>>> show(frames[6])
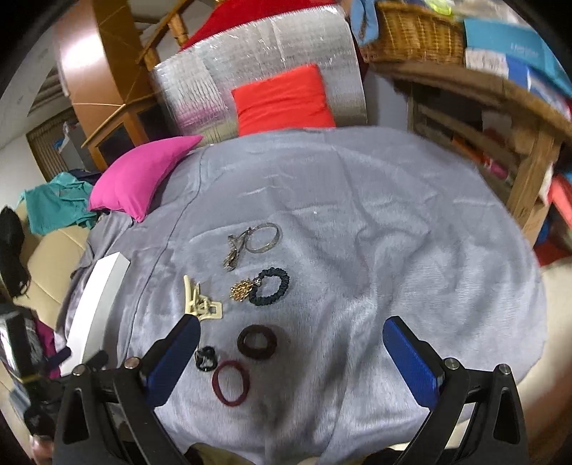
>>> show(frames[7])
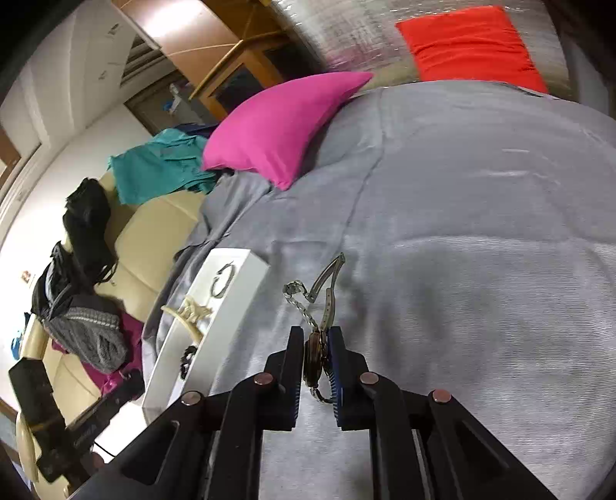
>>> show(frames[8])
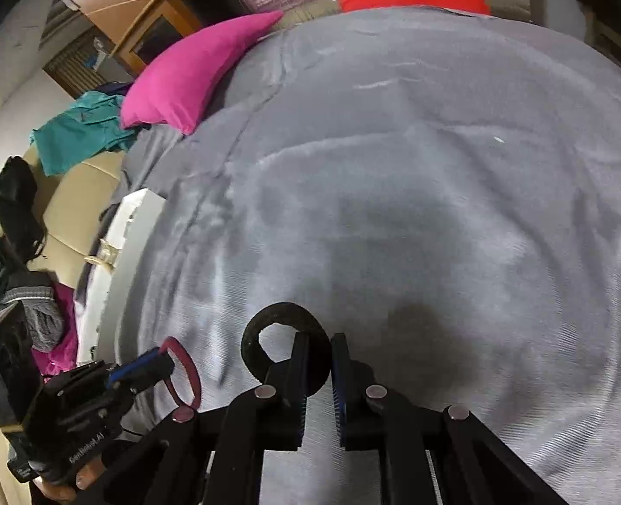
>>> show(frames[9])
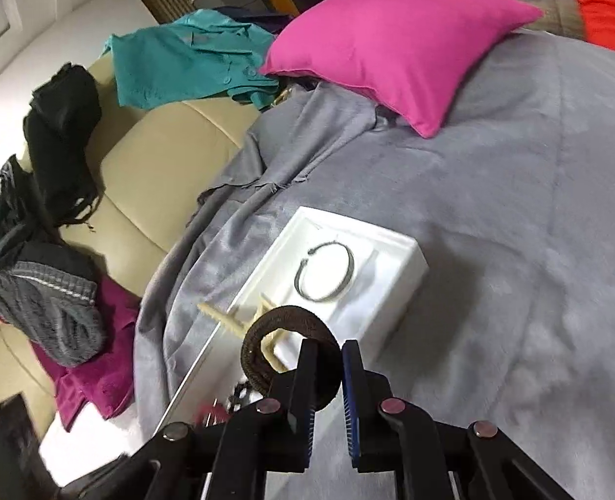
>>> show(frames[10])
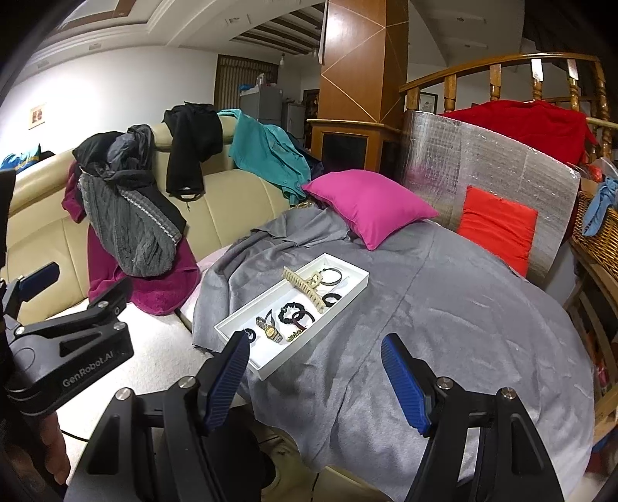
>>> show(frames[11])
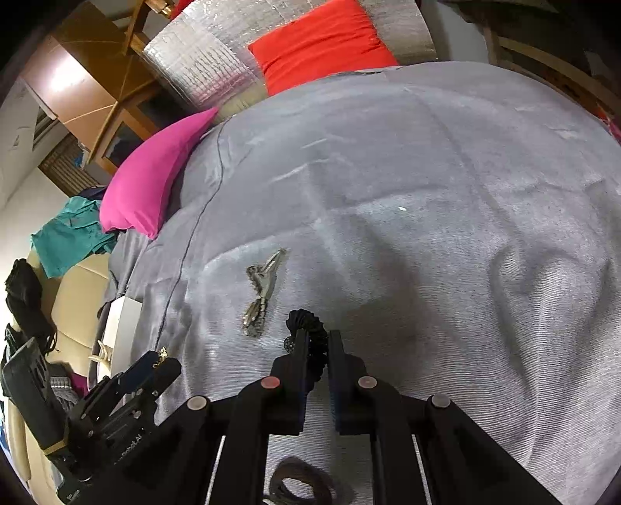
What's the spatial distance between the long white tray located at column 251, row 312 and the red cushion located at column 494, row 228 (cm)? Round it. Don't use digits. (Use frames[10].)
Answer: one hundred four centimetres
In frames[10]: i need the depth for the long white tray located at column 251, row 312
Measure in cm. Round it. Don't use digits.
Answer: forty-seven centimetres
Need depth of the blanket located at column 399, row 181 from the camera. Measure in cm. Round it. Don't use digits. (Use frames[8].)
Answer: nineteen centimetres
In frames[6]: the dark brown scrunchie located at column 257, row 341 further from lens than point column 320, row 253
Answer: no
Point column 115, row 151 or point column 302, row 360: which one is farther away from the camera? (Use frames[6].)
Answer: point column 115, row 151
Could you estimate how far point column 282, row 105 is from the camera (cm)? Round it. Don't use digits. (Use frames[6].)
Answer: seventy-four centimetres
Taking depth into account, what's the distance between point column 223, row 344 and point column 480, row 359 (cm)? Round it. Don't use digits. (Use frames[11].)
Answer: twenty-two centimetres
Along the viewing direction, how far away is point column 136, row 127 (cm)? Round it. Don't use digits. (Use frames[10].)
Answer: fifty-four centimetres
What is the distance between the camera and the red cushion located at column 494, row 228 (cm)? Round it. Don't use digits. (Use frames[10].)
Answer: eighty-two centimetres
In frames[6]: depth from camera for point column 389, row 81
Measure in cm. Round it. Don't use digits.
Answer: seventy-two centimetres
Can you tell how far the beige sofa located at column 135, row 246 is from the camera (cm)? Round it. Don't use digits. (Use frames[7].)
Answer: fifty-six centimetres
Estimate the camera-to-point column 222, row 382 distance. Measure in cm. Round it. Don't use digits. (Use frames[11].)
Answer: twenty centimetres
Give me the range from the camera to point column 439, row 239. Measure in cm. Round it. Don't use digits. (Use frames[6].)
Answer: twenty-five centimetres
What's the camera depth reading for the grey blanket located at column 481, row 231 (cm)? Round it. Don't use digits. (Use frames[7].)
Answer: nineteen centimetres
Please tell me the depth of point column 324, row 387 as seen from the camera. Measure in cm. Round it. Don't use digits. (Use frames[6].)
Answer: eighteen centimetres
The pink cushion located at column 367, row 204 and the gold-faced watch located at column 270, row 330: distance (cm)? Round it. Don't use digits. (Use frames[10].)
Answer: fifty-one centimetres
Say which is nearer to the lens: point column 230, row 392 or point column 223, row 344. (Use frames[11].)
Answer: point column 230, row 392
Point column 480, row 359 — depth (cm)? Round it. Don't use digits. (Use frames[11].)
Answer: ten centimetres
